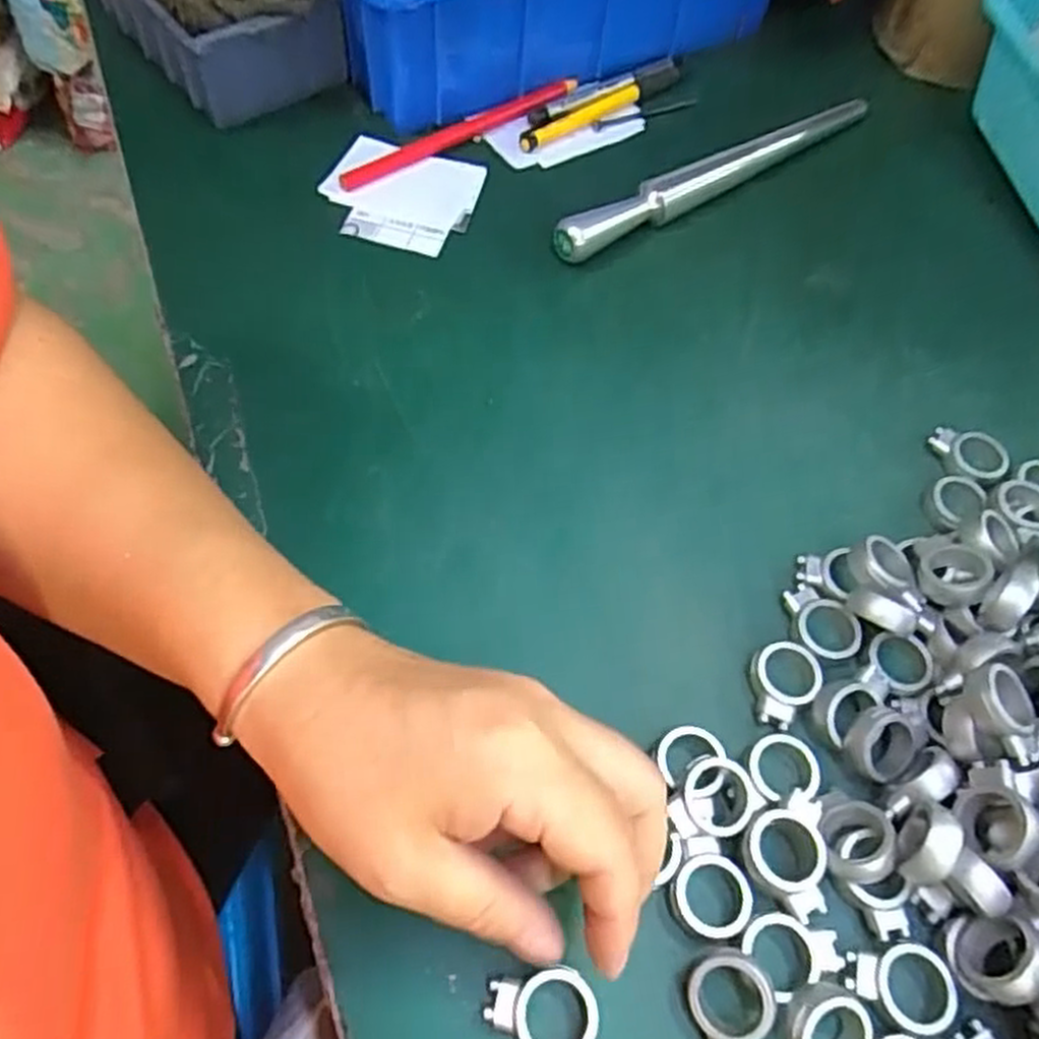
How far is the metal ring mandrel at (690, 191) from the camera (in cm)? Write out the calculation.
Endpoints: (554, 251), (867, 103)
Physical size ≈ 19.4 cm
Size in the image = √((867 - 554)² + (251 - 103)²) = 346 px
Focal length ≈ 800 px
Distance = focal length · physical size / size in the image = 800 · 19.4 / 346 = 44.9 cm
